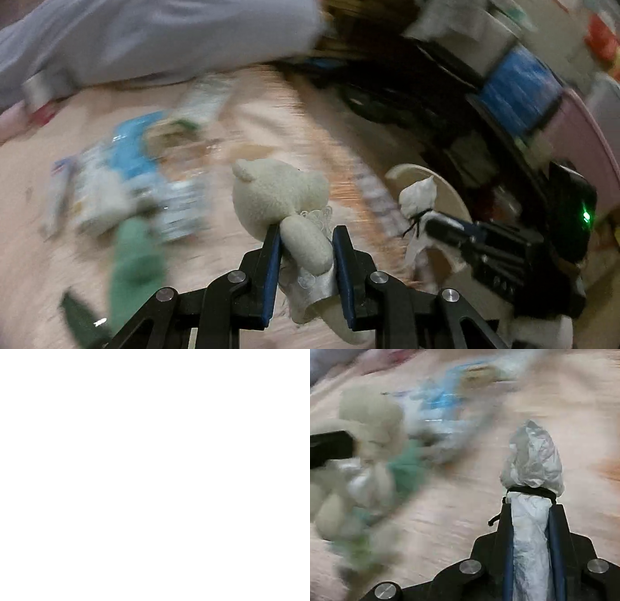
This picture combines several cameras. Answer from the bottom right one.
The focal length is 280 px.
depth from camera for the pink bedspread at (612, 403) 24.0 centimetres
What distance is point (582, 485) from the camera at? 21.0 centimetres
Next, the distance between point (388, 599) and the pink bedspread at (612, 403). 26.0 centimetres
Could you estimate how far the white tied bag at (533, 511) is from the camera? 11.4 centimetres
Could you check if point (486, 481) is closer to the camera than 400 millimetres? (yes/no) yes
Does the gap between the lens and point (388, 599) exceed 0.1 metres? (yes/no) no
